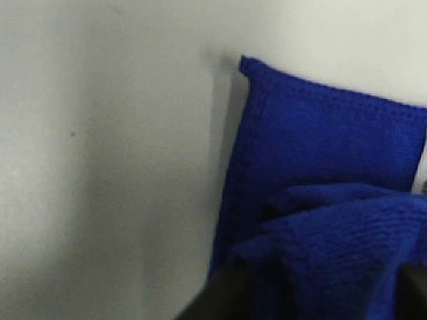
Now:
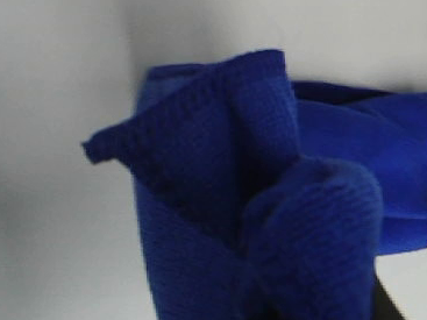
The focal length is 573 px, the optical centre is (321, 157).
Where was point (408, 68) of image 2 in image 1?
out of view
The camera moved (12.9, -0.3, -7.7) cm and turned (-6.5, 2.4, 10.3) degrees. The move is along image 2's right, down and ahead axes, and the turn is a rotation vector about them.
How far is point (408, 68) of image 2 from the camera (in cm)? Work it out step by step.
Match in image 1: out of view, so can't triangulate
Estimated depth ≈ 32.3 cm
